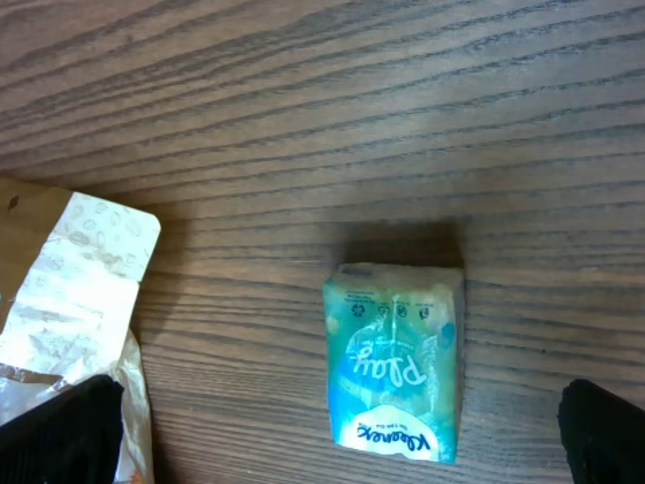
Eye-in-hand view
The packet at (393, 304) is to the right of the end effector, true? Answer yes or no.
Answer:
Yes.
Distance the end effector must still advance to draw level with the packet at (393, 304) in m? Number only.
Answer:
0.051
